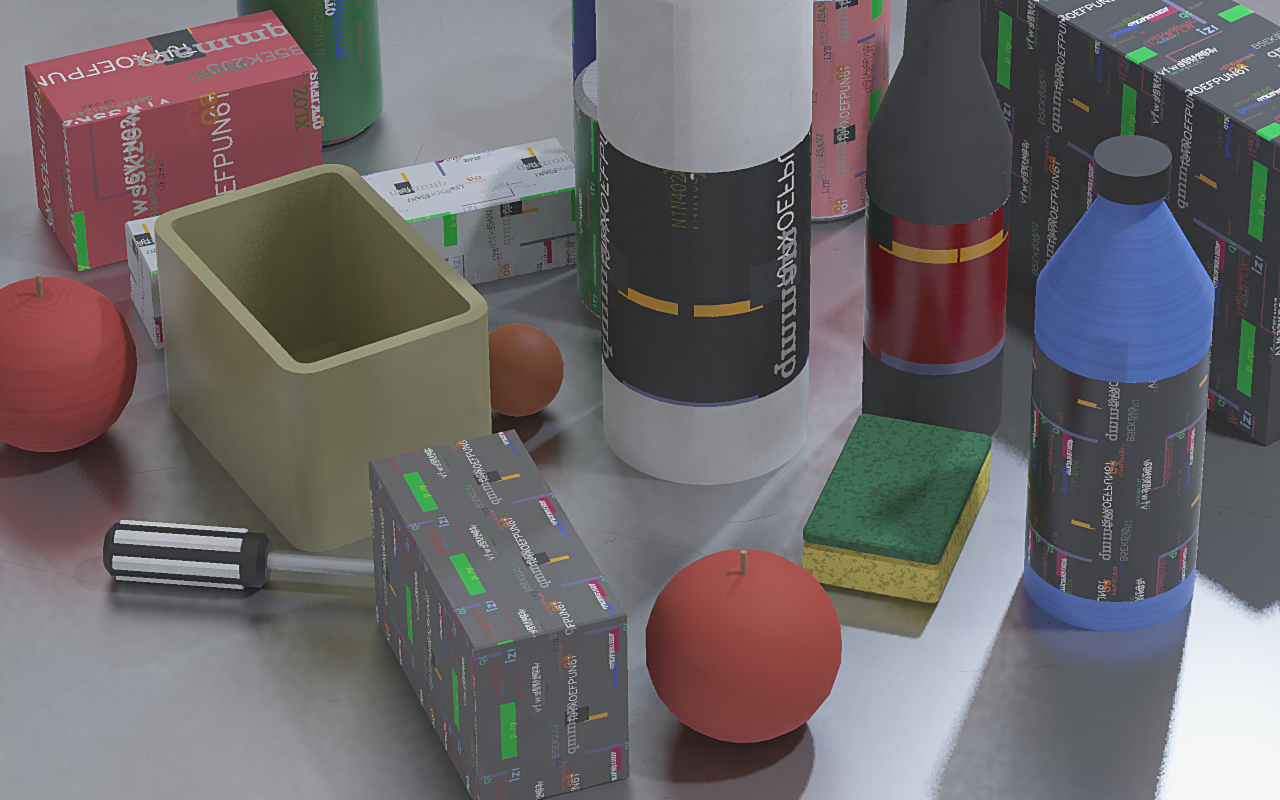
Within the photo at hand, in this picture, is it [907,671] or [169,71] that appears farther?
[169,71]

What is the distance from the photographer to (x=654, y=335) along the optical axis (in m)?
1.978

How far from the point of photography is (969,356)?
79.02 inches

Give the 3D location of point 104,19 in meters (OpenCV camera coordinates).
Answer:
(-0.262, -0.186, 2.338)

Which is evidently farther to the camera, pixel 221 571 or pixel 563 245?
pixel 563 245

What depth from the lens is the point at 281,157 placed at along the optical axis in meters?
2.165

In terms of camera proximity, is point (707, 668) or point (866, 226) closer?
point (707, 668)

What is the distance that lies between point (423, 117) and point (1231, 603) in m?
0.514

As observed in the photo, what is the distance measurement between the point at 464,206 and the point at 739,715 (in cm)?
36.9

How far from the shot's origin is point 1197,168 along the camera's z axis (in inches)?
78.75

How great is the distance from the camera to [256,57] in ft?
7.078

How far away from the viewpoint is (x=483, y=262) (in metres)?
2.136

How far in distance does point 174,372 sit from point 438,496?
21.8 centimetres

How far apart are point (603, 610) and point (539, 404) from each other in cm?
24.5

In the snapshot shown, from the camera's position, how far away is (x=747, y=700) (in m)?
1.833

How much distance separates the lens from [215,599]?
6.407 ft

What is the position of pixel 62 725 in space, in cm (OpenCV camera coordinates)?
(-22.8, 12.8, 188.6)

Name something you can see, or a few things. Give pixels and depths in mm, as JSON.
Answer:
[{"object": "screwdriver", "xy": [207, 556], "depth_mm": 1946}, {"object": "box", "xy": [167, 127], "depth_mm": 2132}]
